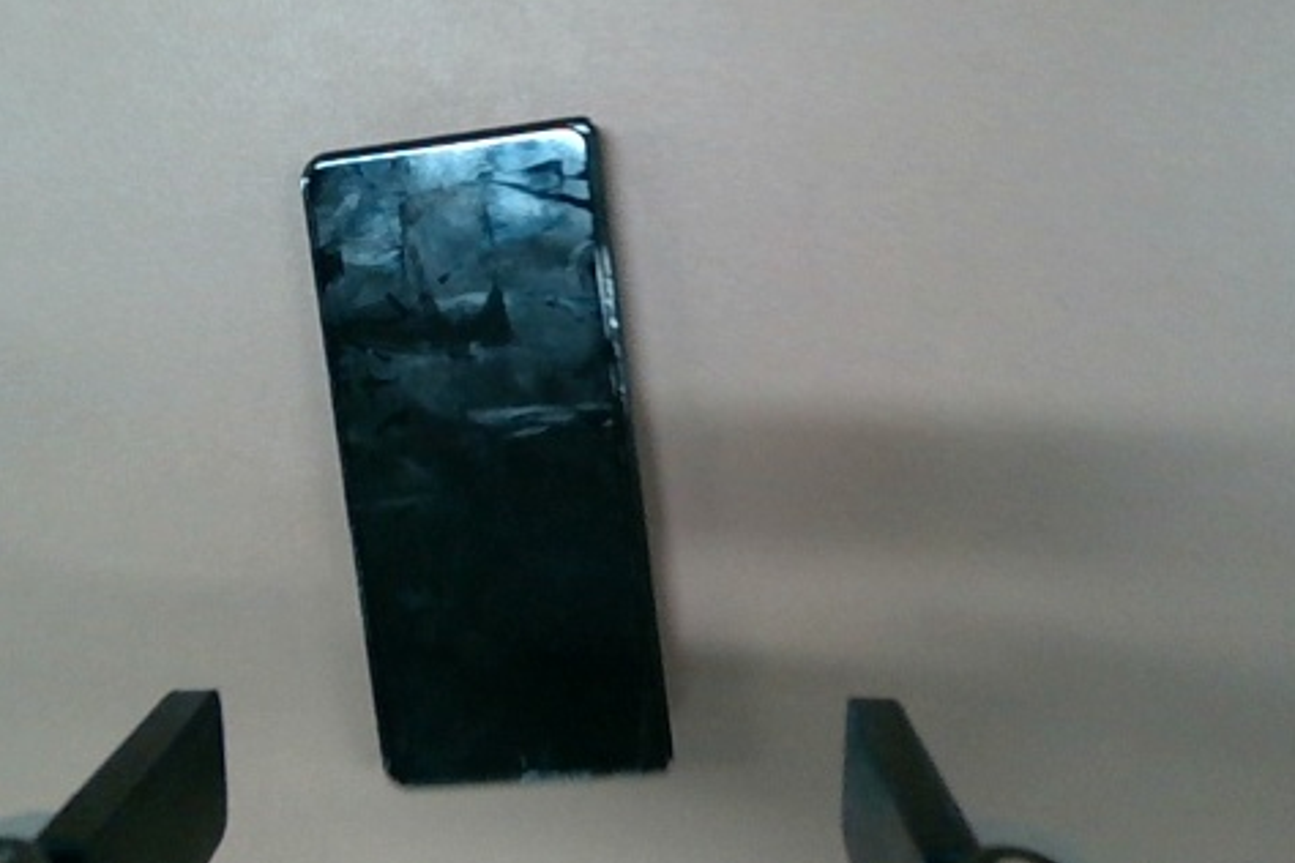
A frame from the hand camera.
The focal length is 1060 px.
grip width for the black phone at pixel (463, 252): 0.07 metres.
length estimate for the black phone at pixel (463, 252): 0.16 metres.
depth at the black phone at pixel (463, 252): 0.25 metres.
